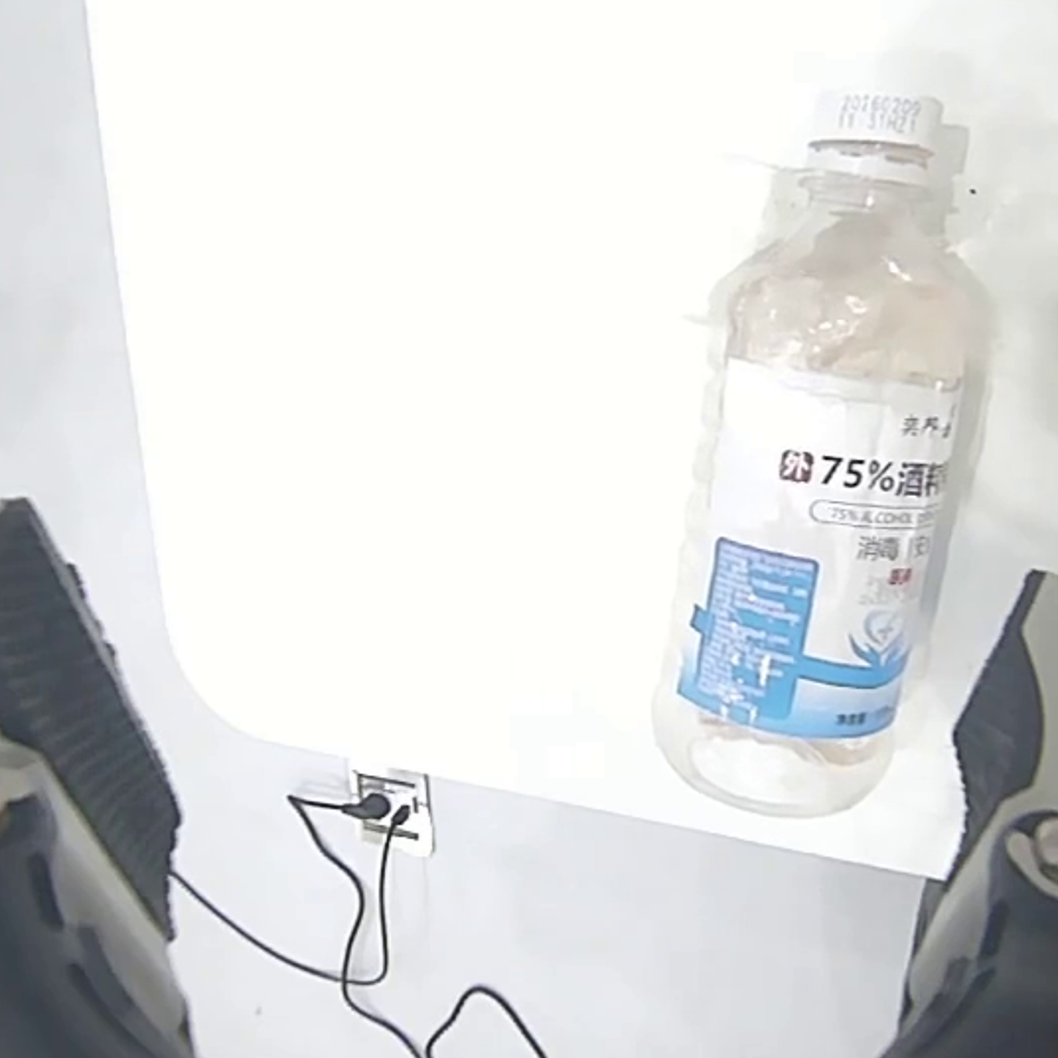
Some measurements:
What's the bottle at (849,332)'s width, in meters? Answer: Approximately 0.059 m.
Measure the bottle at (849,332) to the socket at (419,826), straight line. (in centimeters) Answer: roughly 103.5 cm
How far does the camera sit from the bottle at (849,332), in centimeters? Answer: I'd say 21.2 cm.
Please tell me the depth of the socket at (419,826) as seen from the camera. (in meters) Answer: Approximately 1.140 m.
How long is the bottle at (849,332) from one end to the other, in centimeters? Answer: It comes to about 17.7 cm.
